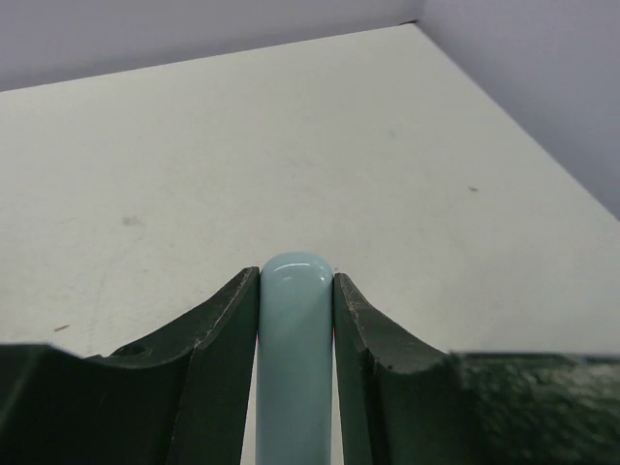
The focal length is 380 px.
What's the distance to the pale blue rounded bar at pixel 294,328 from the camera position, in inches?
5.3 in.

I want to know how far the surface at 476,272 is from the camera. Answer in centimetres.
46.5 cm.

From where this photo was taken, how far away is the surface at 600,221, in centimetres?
54.8 cm.

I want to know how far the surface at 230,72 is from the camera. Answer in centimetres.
58.8 cm.

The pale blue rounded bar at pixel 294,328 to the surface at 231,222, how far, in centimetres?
32.6 cm.

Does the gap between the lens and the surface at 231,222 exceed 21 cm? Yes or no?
Yes.

